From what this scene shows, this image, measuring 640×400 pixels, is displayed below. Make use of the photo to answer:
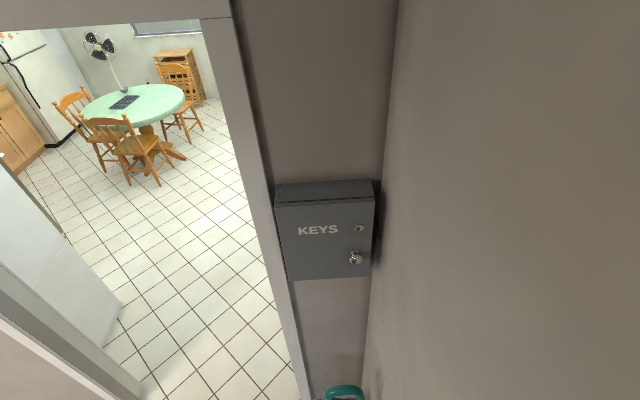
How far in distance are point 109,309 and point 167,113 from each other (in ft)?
6.419

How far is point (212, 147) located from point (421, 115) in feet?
13.177

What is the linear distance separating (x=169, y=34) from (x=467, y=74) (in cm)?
545.1

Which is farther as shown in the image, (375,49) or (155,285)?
(155,285)

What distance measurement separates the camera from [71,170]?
12.783ft

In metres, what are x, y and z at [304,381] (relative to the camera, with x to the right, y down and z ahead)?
(-0.081, 0.952, 1.665)

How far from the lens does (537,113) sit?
0.224m

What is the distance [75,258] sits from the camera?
2013 millimetres

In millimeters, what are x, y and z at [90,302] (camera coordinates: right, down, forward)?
(-1531, 684, 2116)

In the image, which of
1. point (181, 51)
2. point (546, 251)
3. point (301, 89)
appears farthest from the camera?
point (181, 51)

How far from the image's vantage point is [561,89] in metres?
0.201

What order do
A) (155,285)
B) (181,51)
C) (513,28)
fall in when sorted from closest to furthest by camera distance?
1. (513,28)
2. (155,285)
3. (181,51)

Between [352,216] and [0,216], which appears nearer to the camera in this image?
[352,216]

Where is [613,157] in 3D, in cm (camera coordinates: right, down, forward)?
(15.6, -2.3, 16.8)

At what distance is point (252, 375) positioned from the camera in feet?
6.621

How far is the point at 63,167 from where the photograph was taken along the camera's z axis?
3956mm

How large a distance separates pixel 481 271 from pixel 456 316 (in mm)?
99

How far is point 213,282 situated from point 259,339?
0.649 metres

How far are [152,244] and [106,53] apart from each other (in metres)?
3.650

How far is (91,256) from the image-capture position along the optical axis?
283.5 cm

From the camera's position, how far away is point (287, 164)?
77.1 centimetres

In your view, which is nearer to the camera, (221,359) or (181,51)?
(221,359)

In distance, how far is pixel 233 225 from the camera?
3038mm
